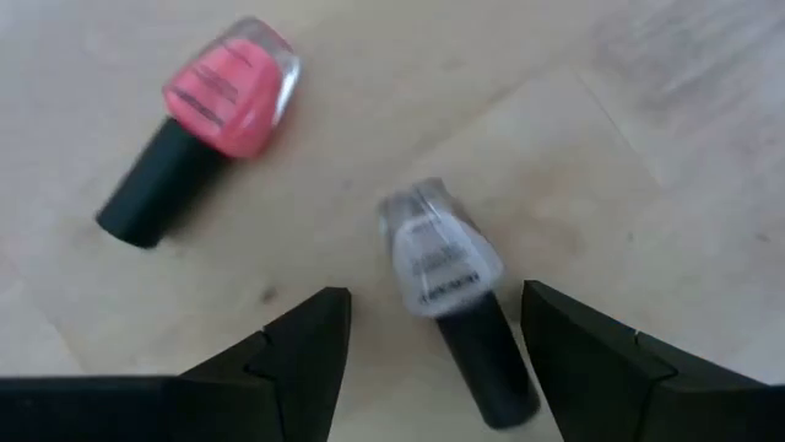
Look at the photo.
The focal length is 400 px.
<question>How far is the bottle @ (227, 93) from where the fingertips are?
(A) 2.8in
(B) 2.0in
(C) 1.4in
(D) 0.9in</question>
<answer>A</answer>
